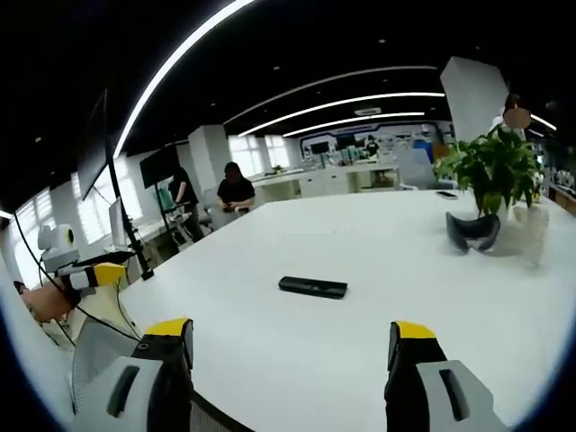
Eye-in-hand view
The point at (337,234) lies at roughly 24 inches from the camera.
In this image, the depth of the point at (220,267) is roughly 22 inches.
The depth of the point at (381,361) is 7 inches.
